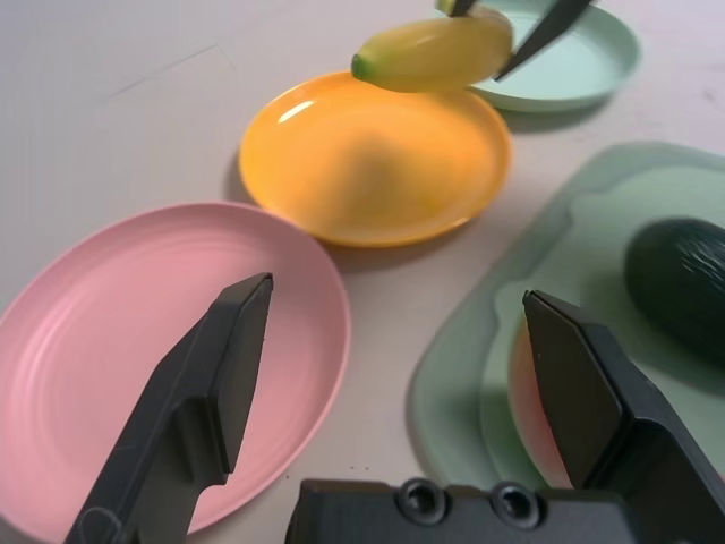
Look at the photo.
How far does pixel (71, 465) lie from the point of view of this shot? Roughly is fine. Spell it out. two hundred twenty-five millimetres
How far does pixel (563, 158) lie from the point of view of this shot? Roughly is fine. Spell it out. three hundred thirty-two millimetres
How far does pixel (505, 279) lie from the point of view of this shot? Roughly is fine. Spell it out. two hundred seventy-eight millimetres
